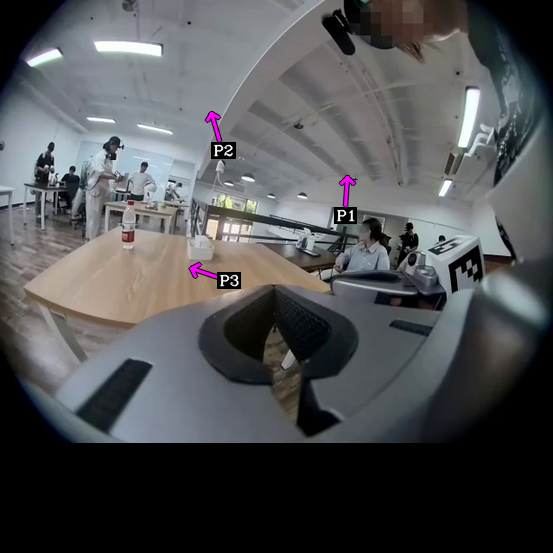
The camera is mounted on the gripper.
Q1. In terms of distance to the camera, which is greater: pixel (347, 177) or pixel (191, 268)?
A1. pixel (347, 177)

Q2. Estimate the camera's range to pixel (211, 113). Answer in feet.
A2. approximately 9ft

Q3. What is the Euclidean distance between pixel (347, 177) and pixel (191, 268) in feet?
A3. approximately 21ft

